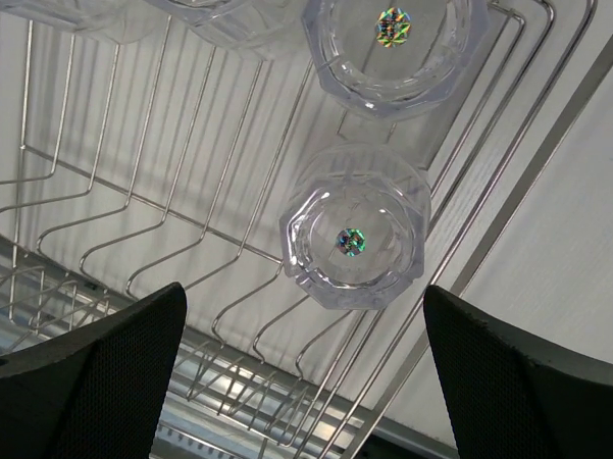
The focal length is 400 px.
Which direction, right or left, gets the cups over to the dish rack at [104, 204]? left
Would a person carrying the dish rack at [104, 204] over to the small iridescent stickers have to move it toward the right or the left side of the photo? right
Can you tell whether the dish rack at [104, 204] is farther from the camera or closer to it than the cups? farther
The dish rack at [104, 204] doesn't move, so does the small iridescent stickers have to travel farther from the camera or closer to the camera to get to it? farther
